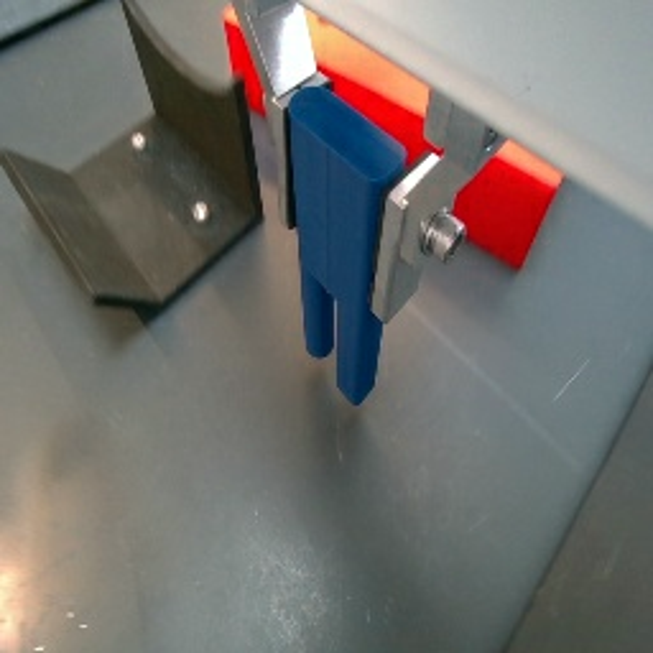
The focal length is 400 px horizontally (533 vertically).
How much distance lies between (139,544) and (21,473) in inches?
2.70

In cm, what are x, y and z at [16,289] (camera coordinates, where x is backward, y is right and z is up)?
(-24.0, -18.4, 1.8)

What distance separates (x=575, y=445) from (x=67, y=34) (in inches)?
18.27

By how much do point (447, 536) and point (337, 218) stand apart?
0.120 metres

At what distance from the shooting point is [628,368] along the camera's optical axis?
0.686ft

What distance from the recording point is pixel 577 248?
243 millimetres

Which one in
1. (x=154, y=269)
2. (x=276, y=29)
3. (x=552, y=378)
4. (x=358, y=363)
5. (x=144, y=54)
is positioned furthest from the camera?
(x=144, y=54)

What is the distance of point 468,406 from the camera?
0.663ft

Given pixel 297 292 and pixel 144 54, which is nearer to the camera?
pixel 297 292

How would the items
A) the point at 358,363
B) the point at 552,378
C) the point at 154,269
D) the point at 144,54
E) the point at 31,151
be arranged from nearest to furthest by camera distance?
the point at 358,363 < the point at 552,378 < the point at 154,269 < the point at 144,54 < the point at 31,151

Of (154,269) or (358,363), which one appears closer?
(358,363)

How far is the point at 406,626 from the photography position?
0.163m

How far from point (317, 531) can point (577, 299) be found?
177 millimetres

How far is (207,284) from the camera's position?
0.782 ft

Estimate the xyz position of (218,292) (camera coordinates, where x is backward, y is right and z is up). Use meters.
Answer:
(-0.236, -0.060, 0.016)

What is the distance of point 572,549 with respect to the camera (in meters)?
0.163

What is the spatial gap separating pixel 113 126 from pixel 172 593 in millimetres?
260

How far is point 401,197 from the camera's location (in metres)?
0.105

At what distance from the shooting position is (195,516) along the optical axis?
0.183 meters

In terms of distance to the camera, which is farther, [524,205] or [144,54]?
[144,54]

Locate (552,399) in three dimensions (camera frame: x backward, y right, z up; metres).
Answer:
(-0.203, 0.119, -0.027)

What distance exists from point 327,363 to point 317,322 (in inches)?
1.50

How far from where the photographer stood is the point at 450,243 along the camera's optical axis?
0.105 m
